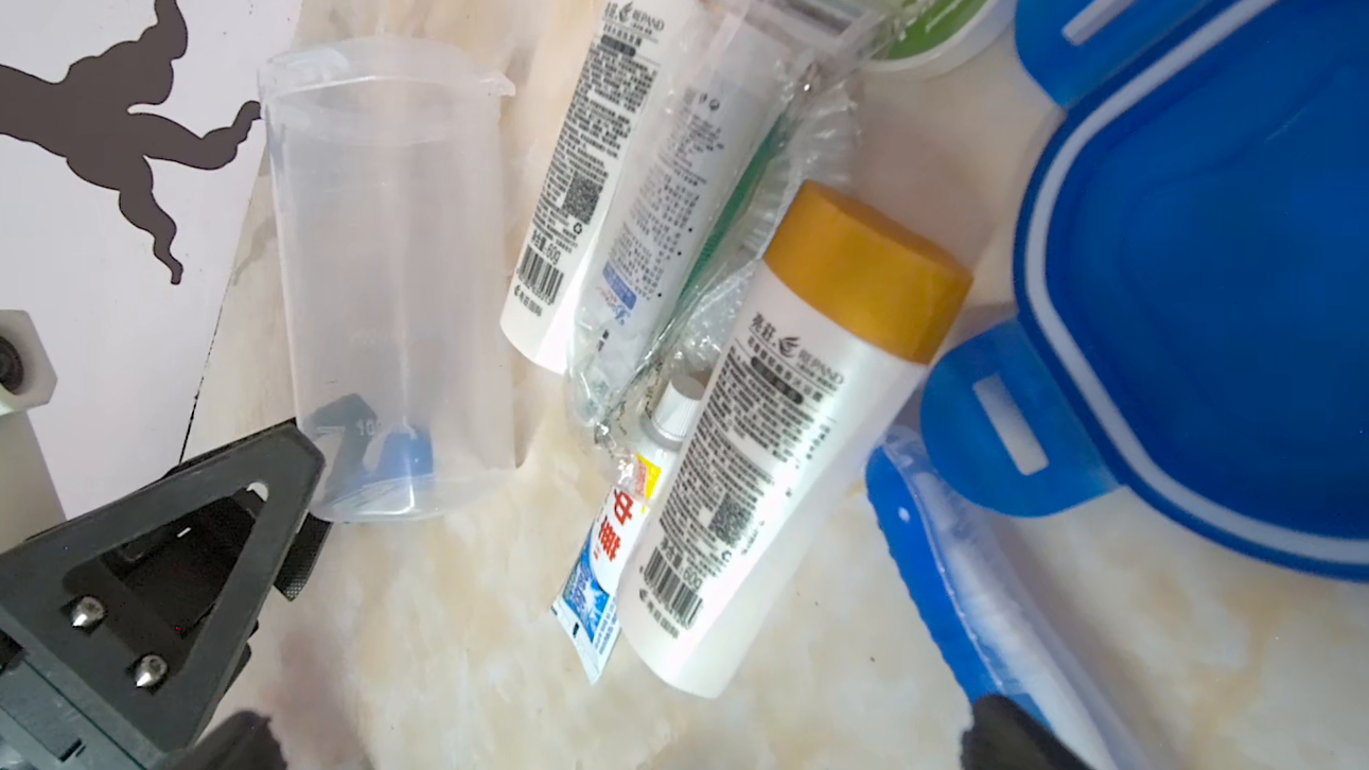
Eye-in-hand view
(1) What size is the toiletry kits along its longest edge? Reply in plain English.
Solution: 12.3 cm.
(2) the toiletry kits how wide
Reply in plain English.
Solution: 3.7 cm wide.
